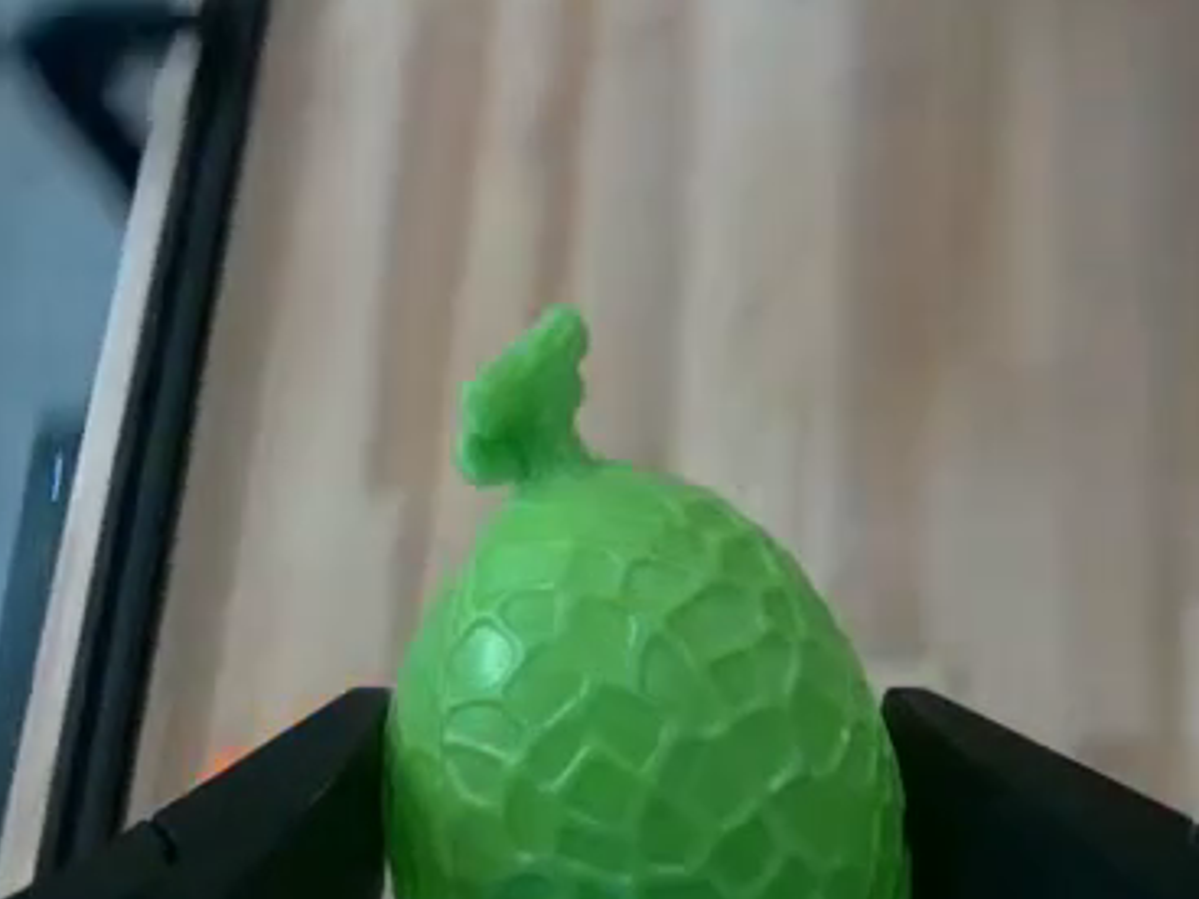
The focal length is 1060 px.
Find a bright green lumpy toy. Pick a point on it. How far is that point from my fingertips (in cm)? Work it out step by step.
Where the fingertips would meet: at (659, 745), depth ≈ 11.0 cm
Bright green lumpy toy: at (643, 780), depth ≈ 9.1 cm
Forward = object depth - fingertip depth = 9.1 - 11.0 = -1.9 cm
Right of the fingertips ≈ -0.3 cm
Down from the fingertips ≈ 0.0 cm
Straight-line distance = √(forward² + right² + down²) = √((-1.9)² + (-0.3)² + 0.0²) = 1.9 cm
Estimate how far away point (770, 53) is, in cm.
42.1
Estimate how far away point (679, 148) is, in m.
0.41
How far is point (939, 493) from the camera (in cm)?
37.5
